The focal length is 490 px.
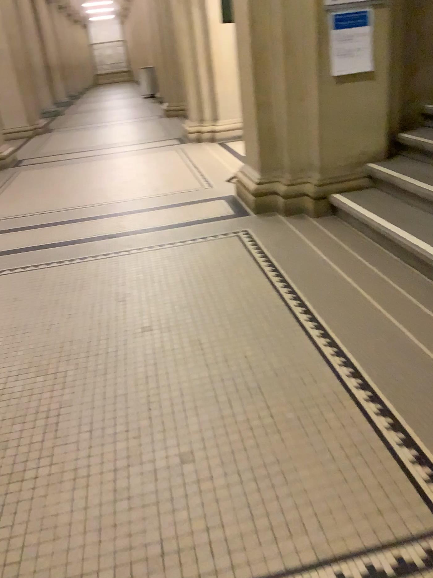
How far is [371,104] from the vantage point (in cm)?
348

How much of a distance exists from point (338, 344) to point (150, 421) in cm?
88

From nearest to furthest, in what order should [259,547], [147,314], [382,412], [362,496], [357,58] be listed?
[259,547] < [362,496] < [382,412] < [147,314] < [357,58]

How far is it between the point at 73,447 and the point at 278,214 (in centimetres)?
263

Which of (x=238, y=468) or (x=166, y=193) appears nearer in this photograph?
(x=238, y=468)

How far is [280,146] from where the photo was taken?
12.6 ft

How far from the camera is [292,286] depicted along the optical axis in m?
2.75

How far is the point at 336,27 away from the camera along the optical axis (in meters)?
3.25

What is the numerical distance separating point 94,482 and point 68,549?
0.24 metres

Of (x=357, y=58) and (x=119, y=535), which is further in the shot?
(x=357, y=58)

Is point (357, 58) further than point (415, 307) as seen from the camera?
Yes

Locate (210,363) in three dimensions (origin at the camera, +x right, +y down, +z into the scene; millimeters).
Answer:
(-25, 324, 2155)

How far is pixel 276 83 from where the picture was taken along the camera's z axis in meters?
3.66

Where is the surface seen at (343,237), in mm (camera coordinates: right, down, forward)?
(864, -350, 3349)

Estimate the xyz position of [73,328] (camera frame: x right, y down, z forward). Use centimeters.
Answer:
(-75, 21, 258)

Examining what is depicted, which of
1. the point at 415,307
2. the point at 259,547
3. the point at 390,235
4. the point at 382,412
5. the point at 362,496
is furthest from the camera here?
the point at 390,235

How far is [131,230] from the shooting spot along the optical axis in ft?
13.2

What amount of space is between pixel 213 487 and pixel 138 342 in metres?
0.99

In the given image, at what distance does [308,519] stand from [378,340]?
1.00 m

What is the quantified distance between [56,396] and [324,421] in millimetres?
1084

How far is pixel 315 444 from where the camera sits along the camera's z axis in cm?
165

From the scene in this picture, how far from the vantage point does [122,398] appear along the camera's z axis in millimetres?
1990

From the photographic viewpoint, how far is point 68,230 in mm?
4201
